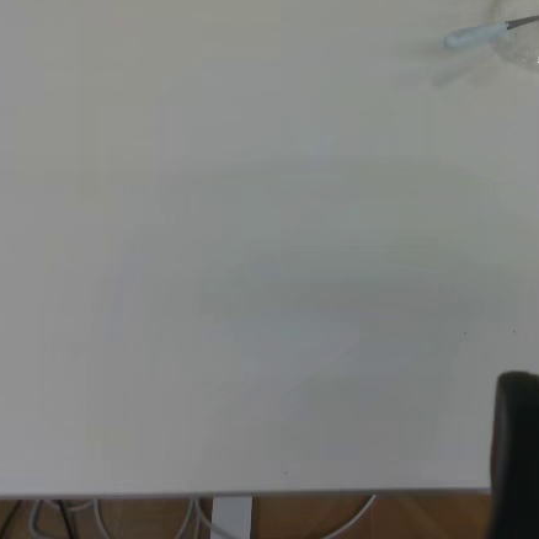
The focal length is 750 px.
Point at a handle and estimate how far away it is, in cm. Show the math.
Location: (467, 37)
Edge pixels: (445, 42), (508, 29)
Size in pixels = sqrt((508 - 445)^2 + (42 - 29)^2) = 64 px
Actual size ≈ 5.0 cm
Distance from the camera = focal length * actual size / size in pixels = 750 * 5.0 / 64 = 58.6 cm
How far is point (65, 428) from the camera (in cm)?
46.4
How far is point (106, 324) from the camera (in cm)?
49.3
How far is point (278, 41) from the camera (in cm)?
59.5
